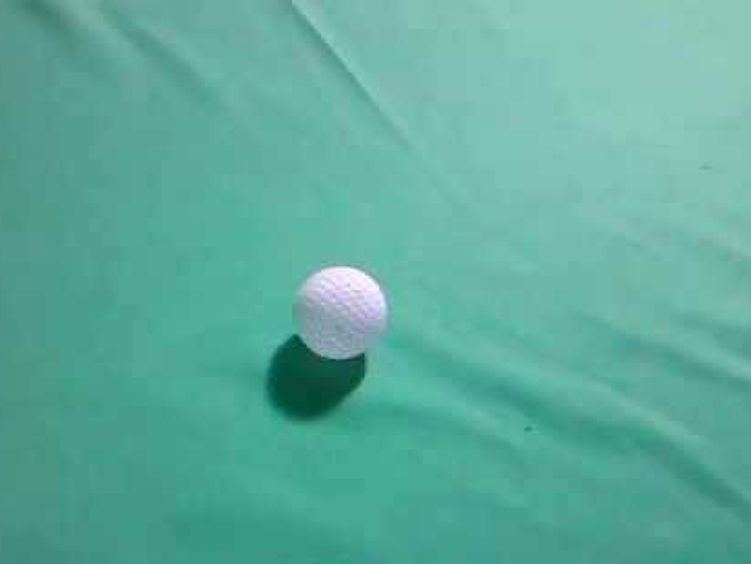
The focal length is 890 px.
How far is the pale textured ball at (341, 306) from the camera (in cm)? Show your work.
True size: about 3.8 cm
Endpoints: (341, 267), (341, 358)
Apparent size = 358 - 267 = 91 px
Depth = focal length * true size / apparent size = 890 * 3.8 / 91 = 37.2 cm
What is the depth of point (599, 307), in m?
0.421
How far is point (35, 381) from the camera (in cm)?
38.3
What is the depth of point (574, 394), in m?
0.391
